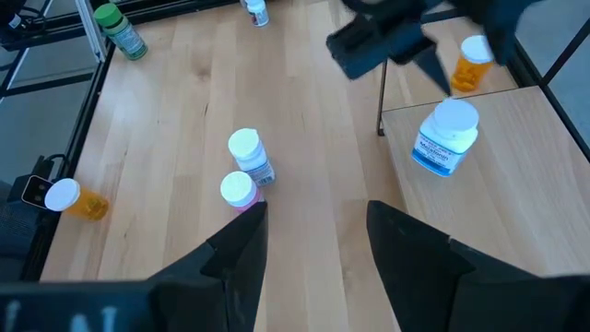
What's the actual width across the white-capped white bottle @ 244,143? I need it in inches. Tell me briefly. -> My estimate is 1.5 in.
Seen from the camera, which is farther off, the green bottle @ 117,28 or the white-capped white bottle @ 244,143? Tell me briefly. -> The green bottle, it's more distant.
